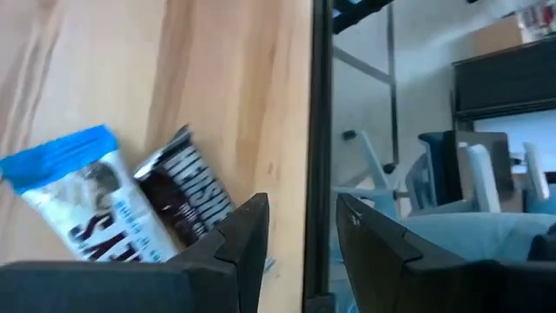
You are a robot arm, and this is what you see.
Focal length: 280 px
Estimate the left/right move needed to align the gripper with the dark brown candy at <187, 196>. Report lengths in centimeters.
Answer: Relative to the jaws, the side-to-side position of the dark brown candy at <187, 196> is 5.0 centimeters to the left.
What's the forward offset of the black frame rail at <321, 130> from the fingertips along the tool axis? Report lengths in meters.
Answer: The black frame rail at <321, 130> lies ahead of the gripper tips, along the gripper axis, by 0.092 meters.
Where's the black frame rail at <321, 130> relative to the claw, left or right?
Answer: To grasp the black frame rail at <321, 130>, the jaws have to slide right.
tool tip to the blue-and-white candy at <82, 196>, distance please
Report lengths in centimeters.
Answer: From the end effector fingertips to the blue-and-white candy at <82, 196> it is 8.0 centimeters.
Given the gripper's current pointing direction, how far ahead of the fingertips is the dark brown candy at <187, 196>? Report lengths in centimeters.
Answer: The forward distance from the fingertips along the approach axis to the dark brown candy at <187, 196> is 1.2 centimeters.
